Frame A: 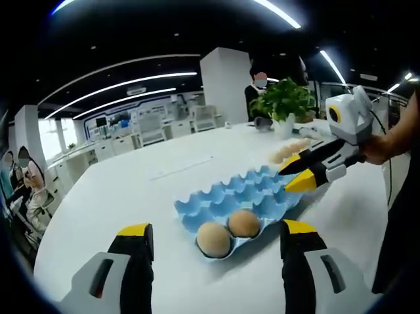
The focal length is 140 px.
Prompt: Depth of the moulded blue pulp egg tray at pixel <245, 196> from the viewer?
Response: 0.25m

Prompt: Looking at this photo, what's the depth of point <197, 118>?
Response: 2.68m

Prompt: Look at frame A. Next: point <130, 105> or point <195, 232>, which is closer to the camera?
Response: point <195, 232>

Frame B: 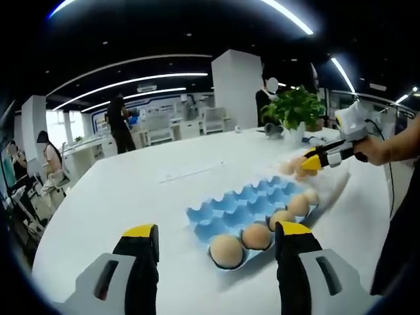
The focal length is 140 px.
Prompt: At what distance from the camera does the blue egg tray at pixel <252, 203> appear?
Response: 0.24m

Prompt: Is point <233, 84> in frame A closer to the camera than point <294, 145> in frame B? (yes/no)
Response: no

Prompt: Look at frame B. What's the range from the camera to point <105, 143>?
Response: 1.91m

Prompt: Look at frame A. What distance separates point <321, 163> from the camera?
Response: 0.15m

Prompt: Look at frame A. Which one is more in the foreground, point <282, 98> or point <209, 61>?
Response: point <282, 98>

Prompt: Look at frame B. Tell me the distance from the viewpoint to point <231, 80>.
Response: 2.91m

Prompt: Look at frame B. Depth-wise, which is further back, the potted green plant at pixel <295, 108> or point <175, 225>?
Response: the potted green plant at pixel <295, 108>

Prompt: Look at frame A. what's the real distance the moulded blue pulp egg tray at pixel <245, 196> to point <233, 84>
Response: 3.36m

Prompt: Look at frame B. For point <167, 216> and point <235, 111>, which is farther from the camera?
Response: point <235, 111>

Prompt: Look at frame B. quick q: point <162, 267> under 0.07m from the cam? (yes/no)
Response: no

